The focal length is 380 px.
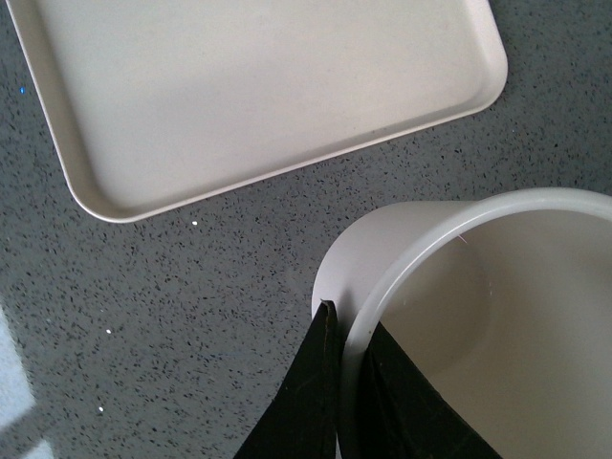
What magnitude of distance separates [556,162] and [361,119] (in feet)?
0.49

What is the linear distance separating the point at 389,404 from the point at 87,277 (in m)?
0.24

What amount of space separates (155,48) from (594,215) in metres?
0.27

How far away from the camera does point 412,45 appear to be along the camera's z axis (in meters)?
0.27

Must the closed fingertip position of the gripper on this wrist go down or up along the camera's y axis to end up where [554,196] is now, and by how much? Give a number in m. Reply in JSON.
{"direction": "up", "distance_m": 0.029}

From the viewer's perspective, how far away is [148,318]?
0.25m

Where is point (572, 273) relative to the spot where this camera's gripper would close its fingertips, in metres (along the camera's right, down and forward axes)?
(0.079, -0.009, 0.022)

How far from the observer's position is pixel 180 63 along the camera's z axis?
25.6cm

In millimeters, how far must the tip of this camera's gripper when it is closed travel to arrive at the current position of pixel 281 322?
161

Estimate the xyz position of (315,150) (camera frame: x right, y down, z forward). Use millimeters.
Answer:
(7, -57, 257)

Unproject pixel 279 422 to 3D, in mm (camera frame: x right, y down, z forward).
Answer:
(-4, 30, 61)

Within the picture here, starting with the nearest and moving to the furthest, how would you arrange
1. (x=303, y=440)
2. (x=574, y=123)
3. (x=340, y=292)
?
1. (x=303, y=440)
2. (x=340, y=292)
3. (x=574, y=123)

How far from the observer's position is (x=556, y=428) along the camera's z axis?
12.2 cm

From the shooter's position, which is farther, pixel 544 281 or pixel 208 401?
pixel 208 401

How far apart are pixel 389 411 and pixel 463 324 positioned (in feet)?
0.40

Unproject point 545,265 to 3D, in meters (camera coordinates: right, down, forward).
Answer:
(0.085, 0.011, 0.134)

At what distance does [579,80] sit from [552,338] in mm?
240

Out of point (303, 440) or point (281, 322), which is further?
point (281, 322)

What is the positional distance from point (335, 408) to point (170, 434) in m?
0.23

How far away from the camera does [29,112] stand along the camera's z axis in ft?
0.81

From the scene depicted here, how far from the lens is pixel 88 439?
24.2 centimetres

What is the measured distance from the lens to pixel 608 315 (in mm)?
117

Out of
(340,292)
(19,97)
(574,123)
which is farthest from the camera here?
(574,123)

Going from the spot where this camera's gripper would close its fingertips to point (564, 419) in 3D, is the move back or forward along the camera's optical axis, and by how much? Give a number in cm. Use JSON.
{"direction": "forward", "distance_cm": 2.0}

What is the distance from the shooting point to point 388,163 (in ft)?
0.87

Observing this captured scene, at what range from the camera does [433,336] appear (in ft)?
0.57

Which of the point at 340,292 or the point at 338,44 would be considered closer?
the point at 340,292
